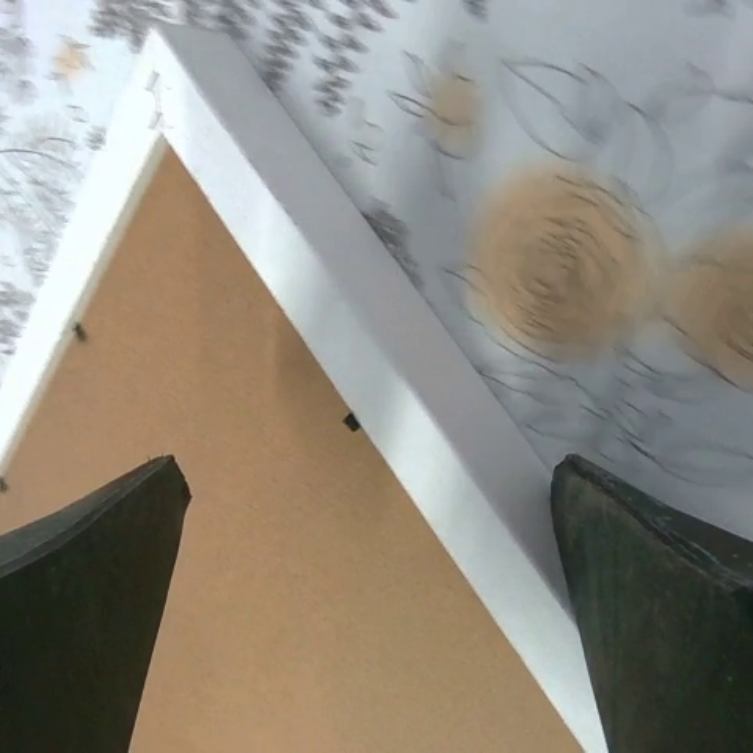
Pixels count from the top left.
In this image, how far are the gripper's fingertips from the brown board at (331,651)? A rough figure will do.
=> 3 in
